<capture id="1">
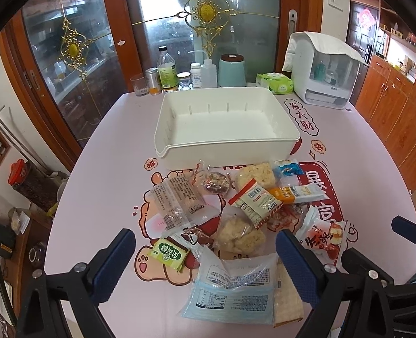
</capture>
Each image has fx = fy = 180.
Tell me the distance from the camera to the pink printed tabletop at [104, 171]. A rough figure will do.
43 centimeters.
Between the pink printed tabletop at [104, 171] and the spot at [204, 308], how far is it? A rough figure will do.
41 centimeters.
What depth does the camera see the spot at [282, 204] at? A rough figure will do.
28 centimeters.
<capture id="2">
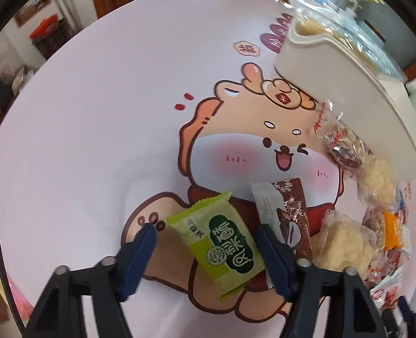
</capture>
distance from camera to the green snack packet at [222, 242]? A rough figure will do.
11 centimeters.
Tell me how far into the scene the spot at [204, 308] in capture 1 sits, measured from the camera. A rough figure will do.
20 centimeters.
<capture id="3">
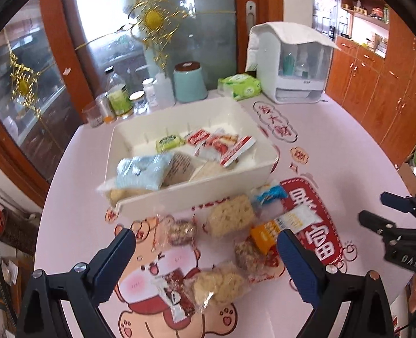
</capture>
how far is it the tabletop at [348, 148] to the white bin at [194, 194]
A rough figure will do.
50 centimeters.
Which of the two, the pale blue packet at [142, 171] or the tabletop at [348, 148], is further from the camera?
The tabletop.
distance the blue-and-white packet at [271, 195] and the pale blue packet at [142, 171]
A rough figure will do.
23 centimeters.
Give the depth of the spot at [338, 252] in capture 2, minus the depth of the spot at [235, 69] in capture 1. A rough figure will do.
-48 centimeters.
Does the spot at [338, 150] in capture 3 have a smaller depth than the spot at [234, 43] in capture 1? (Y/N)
Y.
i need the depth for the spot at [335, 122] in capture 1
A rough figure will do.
53 centimeters.
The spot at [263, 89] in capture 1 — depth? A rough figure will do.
49 centimeters.
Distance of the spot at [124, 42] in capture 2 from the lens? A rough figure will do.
17 centimeters.
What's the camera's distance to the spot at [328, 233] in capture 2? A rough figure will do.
11 centimeters.
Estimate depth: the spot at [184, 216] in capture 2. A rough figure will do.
11 centimeters.
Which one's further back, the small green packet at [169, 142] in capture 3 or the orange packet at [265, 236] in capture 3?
The small green packet.
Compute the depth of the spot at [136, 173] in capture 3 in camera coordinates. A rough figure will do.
25 centimeters.
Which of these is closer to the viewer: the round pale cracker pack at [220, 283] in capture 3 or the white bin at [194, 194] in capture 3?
The round pale cracker pack.
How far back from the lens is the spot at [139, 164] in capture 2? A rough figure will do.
13 centimeters.
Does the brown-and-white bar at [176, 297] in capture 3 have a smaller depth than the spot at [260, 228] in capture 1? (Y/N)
Y.
